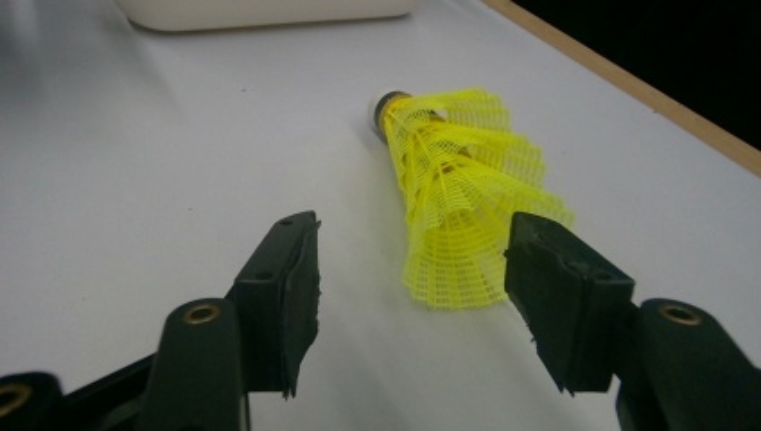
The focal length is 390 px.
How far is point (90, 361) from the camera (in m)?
0.128
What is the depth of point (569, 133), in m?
0.272
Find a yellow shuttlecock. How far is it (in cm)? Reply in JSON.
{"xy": [469, 166], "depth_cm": 15.0}
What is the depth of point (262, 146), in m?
0.210
